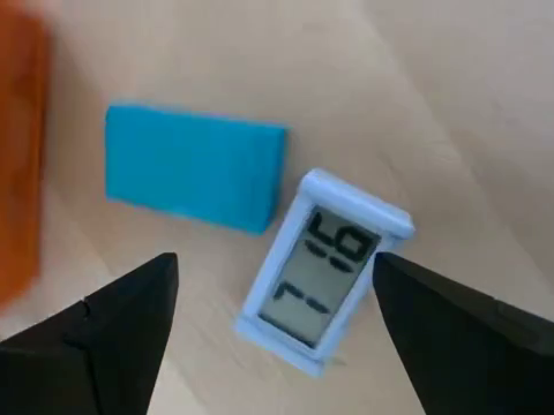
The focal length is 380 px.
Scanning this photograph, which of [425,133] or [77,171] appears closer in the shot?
[425,133]

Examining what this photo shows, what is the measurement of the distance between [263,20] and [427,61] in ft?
0.170

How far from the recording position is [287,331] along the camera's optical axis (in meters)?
0.139

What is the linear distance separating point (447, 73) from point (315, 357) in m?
0.103

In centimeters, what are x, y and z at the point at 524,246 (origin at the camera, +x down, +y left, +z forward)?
(1.2, -7.3, 11.8)

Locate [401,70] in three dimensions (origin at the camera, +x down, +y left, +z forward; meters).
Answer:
(-0.041, -0.036, 0.114)

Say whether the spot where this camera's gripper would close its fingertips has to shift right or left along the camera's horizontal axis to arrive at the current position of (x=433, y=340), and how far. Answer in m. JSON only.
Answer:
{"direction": "right", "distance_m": 0.032}

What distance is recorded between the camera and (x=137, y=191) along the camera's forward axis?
0.425ft

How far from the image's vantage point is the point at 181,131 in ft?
0.394

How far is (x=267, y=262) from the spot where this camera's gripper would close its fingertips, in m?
0.024

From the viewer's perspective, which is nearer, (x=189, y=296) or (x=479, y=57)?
(x=479, y=57)

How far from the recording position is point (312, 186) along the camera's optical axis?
121mm

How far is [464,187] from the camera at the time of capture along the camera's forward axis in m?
0.118

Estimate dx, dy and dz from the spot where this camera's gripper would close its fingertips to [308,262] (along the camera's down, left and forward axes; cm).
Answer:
(0.1, -0.9, 2.0)

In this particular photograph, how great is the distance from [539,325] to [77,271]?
17.1cm

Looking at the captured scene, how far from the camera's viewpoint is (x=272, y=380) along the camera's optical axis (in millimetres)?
153

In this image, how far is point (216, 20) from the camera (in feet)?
0.406

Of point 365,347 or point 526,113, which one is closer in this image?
point 526,113

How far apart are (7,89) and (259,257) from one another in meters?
0.112

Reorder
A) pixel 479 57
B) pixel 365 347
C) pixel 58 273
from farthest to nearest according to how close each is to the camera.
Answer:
1. pixel 58 273
2. pixel 365 347
3. pixel 479 57

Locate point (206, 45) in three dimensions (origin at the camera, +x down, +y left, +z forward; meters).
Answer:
(-0.056, 0.025, 0.127)

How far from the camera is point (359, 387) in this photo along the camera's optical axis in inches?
5.66

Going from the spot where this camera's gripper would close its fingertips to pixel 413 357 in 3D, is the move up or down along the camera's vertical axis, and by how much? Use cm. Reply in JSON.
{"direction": "down", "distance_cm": 1.7}

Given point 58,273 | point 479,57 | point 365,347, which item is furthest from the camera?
point 58,273

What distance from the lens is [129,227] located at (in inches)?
6.04

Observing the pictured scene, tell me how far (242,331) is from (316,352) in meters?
0.029

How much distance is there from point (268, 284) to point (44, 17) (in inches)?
5.37
